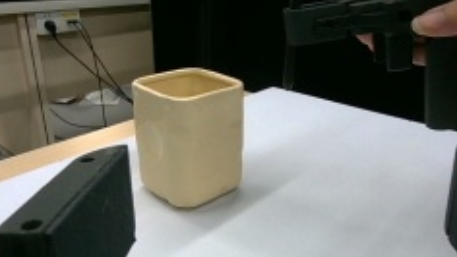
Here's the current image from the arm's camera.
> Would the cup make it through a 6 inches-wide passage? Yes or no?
Yes
